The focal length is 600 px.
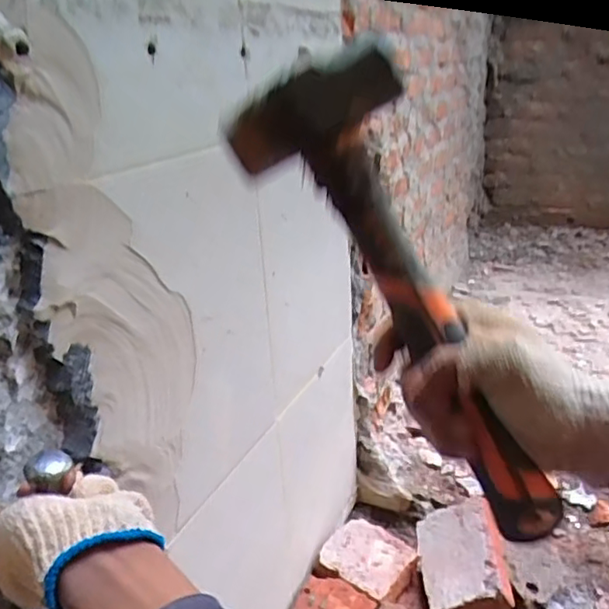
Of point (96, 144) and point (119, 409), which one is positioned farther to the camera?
point (119, 409)

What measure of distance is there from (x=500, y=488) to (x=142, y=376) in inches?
11.46

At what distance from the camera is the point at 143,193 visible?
0.462m

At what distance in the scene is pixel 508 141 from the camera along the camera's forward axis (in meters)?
2.427

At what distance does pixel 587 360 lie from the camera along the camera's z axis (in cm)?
147.9

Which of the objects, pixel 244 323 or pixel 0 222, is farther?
pixel 244 323

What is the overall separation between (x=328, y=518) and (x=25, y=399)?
660 millimetres

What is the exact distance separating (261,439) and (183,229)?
11.10 inches

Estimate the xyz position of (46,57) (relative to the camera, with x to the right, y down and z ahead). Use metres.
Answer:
(-0.157, -0.151, 0.366)

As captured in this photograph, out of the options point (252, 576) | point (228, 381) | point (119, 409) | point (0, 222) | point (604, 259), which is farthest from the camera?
point (604, 259)

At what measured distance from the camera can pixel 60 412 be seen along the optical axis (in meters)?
0.427

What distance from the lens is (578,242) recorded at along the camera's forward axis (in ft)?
7.725

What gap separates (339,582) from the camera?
0.832 m

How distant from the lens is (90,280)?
0.422 m

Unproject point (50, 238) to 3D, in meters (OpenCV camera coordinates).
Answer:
(-0.166, -0.043, 0.390)

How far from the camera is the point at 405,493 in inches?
40.07

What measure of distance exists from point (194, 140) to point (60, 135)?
0.467 ft

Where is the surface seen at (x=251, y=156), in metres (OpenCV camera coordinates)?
(-0.029, -0.080, 0.323)

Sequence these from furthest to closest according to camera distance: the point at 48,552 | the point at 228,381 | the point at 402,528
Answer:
1. the point at 402,528
2. the point at 228,381
3. the point at 48,552

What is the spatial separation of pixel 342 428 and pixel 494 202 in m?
1.820

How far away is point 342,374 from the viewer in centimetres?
96.1

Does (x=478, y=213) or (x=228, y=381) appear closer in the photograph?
(x=228, y=381)

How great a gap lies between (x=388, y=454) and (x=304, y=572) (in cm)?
26.3
